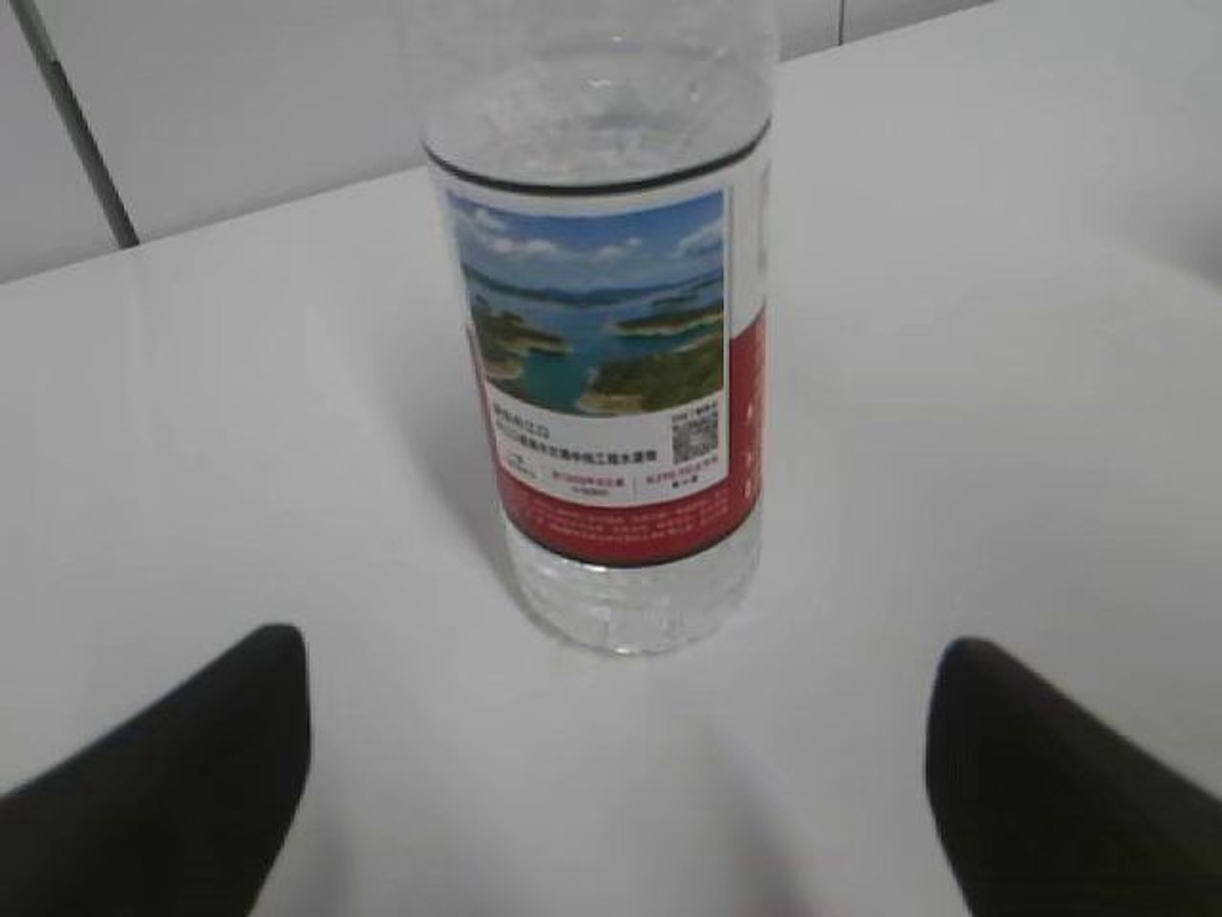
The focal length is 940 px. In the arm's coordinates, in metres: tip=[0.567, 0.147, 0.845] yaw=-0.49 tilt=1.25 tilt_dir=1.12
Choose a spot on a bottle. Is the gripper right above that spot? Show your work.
Bottle: pixel (608, 325)
Where the gripper would land: below the picture
Gap right in the picture ~ -0.002 m
Gap up in the picture ~ 0.063 m
Picture right, in the arm's axes = (cos(yaw), sin(yaw)) = (cos(-0.49), sin(-0.49)) = (0.882, -0.471)
Picture up, in the arm's axes = (-sin(yaw), cos(yaw)) = (0.471, 0.882)
Move = gap right * picture right + gap up * picture up = -0.002 * (0.882, -0.471) + 0.063 * (0.471, 0.882) = (0.028, 0.057) m
New position = tip + move = (0.567, 0.147) + (0.028, 0.057) = (0.595, 0.204) m
Length of the move = sqrt(0.028**2 + 0.057**2) = 0.064 m
Lined up (within 0.02 m)? 0.064 >= 0.02, so no
